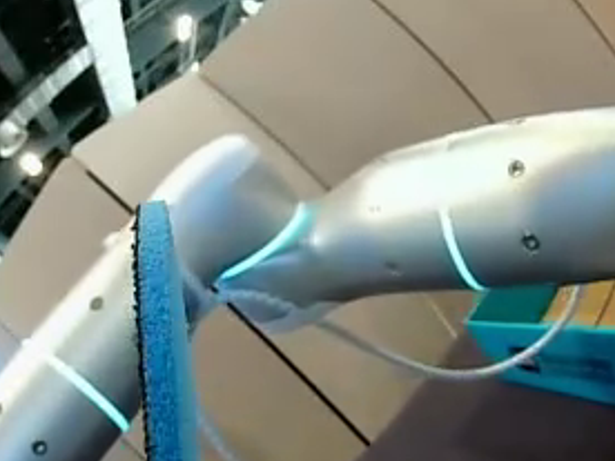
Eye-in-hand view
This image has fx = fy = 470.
Input: How far off is the point at (128, 181) from whoever took this picture in metres?
Output: About 1.56 metres.
Input: What is the direct line distance between the point at (128, 181) and the point at (397, 395) in metres?
Output: 1.31 metres
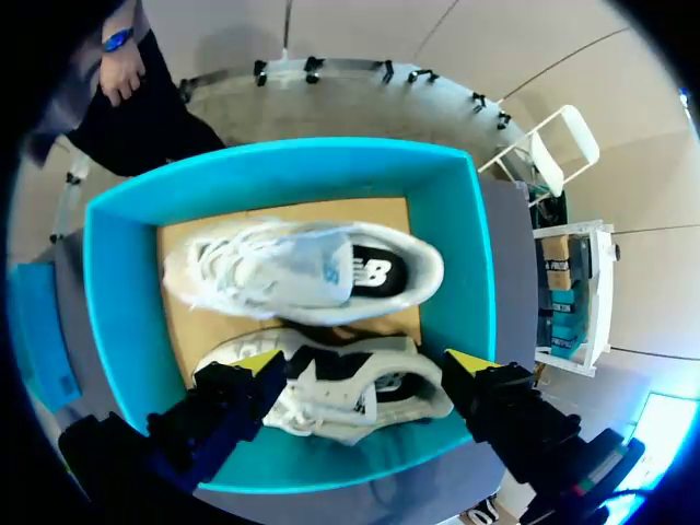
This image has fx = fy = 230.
Input: How far off is the point at (426, 184) from whoever took this picture in metres?
Output: About 0.25 metres.
Input: What is the direct line distance between the point at (363, 272) and the point at (397, 156) in metres?
Output: 0.11 metres
